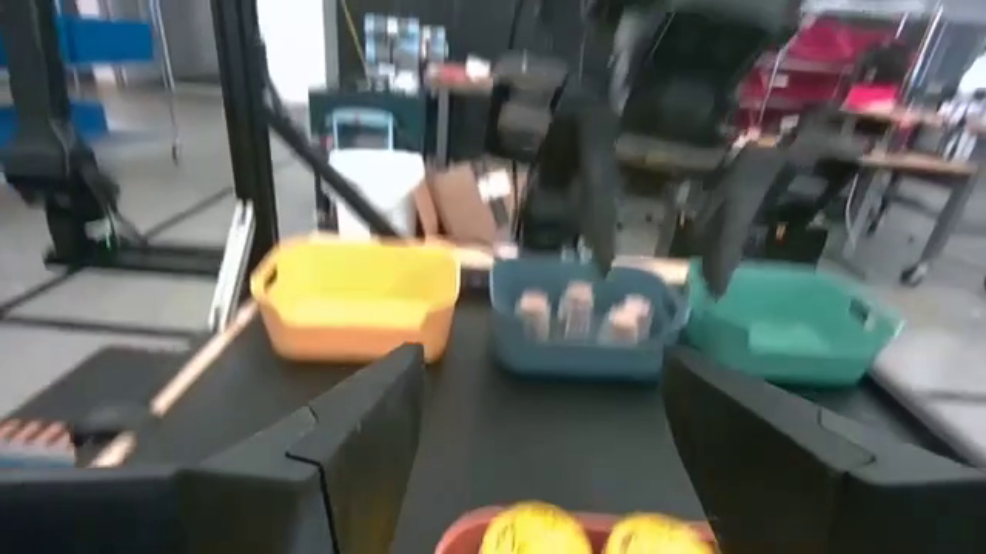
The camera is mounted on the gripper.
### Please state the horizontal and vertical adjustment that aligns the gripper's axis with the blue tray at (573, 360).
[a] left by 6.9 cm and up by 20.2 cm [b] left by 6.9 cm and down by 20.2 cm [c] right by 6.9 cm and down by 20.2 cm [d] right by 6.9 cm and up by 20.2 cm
[c] right by 6.9 cm and down by 20.2 cm

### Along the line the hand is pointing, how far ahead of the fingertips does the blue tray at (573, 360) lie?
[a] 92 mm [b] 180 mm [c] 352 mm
[c] 352 mm

